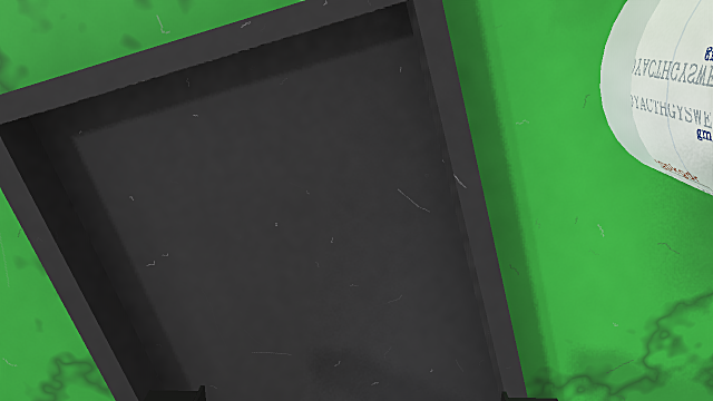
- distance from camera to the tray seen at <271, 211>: 137 millimetres
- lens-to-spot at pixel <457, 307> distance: 148 millimetres
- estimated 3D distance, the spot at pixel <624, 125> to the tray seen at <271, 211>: 93 millimetres
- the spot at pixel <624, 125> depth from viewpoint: 126 millimetres
